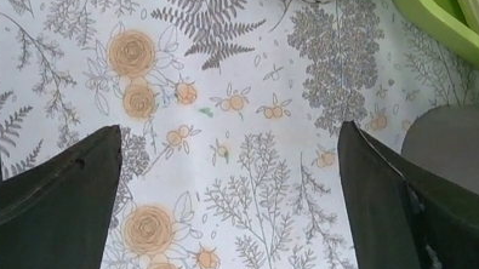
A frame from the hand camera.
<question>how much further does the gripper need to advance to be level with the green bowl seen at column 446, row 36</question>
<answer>0.196 meters along the approach axis.</answer>
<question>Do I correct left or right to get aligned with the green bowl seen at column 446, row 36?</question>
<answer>The answer is right.</answer>
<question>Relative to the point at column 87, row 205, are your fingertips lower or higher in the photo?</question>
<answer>In the photo, the fingertips appear higher than the point at column 87, row 205.</answer>
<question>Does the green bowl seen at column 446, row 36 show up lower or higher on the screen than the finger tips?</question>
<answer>In the camera image, the green bowl seen at column 446, row 36 appears higher than the finger tips.</answer>
